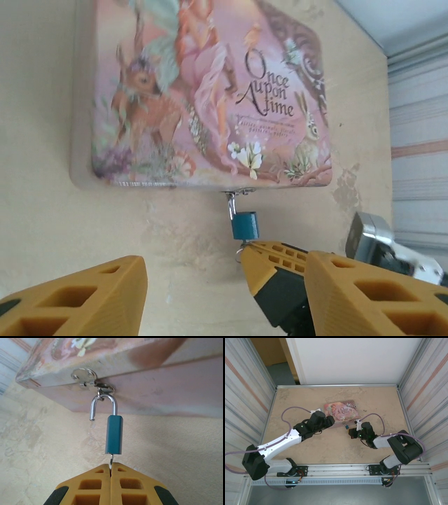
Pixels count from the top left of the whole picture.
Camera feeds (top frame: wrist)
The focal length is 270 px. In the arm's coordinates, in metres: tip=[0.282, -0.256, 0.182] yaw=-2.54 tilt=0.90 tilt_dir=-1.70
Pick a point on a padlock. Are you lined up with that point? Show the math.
Padlock: pixel (245, 225)
Spot straight below the gripper: (89, 234)
Offset right in the picture ~ 0.122 m
Offset up in the picture ~ 0.007 m
Picture right, in the arm's axes = (cos(yaw), sin(yaw)) = (cos(-2.54), sin(-2.54)) = (-0.824, -0.566)
Picture up, in the arm's axes = (-sin(yaw), cos(yaw)) = (0.566, -0.824)
Move = offset right * picture right + offset up * picture up = 0.122 * (-0.824, -0.566) + 0.007 * (0.566, -0.824) = (-0.097, -0.075) m
Target = tip + move = (0.282, -0.256) + (-0.097, -0.075) = (0.185, -0.331) m
Distance to move = sqrt((-0.097)**2 + (-0.075)**2) = 0.123 m
Lined up (within 0.02 m)? 0.123 >= 0.02, so no
